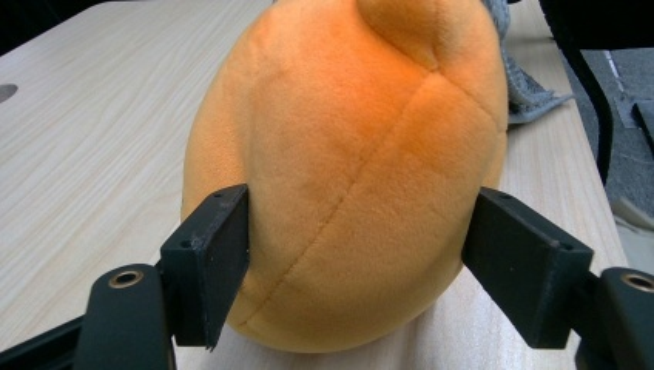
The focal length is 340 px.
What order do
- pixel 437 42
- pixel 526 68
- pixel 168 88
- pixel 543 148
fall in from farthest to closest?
pixel 168 88
pixel 526 68
pixel 543 148
pixel 437 42

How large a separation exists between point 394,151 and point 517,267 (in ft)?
0.133

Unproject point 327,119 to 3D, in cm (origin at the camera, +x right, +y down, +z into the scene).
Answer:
(0.1, -1.5, 8.0)

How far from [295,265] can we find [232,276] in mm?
15

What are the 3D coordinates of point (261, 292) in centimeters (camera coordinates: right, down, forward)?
(-1.7, 2.8, 8.7)

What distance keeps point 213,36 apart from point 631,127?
4.408 feet

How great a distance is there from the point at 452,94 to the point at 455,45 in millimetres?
11

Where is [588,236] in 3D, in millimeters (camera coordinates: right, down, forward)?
(126, 25, 158)

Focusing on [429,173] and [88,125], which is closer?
[429,173]

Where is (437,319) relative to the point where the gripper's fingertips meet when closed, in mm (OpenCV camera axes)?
(37, 51, 28)

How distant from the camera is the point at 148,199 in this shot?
209mm

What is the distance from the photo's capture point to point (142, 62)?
0.343m

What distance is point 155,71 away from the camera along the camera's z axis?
32.5 cm

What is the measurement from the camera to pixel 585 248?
0.217 feet

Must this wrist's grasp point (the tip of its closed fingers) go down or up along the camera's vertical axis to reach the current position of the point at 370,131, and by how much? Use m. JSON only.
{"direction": "up", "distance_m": 0.021}

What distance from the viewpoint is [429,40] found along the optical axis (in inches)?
2.94

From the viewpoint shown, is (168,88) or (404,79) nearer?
(404,79)

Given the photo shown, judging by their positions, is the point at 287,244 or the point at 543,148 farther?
the point at 543,148

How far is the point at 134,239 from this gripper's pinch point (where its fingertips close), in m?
0.143

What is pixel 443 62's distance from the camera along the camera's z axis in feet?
0.249

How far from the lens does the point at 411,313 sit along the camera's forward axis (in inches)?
3.63

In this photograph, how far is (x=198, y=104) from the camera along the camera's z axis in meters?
0.276

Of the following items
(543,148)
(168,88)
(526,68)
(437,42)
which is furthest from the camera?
(168,88)

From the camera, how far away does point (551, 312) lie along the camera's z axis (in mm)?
69

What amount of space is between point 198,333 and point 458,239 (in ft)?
0.223

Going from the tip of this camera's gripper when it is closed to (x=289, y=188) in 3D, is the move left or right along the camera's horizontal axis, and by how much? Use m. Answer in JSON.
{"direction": "left", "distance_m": 0.019}

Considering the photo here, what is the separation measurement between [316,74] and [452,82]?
3.1cm
